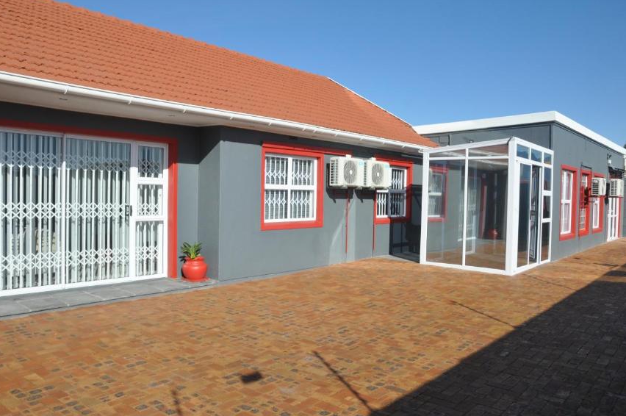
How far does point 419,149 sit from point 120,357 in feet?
31.6

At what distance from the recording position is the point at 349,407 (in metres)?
4.18

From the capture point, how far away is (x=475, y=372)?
505cm

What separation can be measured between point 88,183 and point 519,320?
6686 mm

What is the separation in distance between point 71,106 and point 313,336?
480 cm

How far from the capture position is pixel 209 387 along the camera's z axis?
447 centimetres

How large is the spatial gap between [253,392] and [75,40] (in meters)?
6.46

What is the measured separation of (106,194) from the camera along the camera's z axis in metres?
8.18

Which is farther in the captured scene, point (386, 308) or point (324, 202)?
point (324, 202)

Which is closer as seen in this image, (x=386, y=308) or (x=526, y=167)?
(x=386, y=308)

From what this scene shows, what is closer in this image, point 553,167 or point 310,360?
point 310,360

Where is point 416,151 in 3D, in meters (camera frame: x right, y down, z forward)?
(2.76, -1.50, 13.67)

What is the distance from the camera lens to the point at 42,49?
711 cm

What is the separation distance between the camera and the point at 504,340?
20.1 feet

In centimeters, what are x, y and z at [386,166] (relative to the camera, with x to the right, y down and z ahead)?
(172, -98, 1208)

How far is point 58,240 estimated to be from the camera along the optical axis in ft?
24.9

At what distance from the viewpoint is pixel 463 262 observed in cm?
1136

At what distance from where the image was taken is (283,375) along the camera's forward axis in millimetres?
4827

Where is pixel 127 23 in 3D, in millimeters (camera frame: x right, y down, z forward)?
(-3739, -3723, 10200)

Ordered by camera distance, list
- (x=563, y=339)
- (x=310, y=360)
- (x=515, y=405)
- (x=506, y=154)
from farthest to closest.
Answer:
(x=506, y=154), (x=563, y=339), (x=310, y=360), (x=515, y=405)

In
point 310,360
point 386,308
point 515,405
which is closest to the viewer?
point 515,405

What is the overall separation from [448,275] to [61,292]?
7.21 meters

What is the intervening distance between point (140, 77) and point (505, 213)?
7630mm
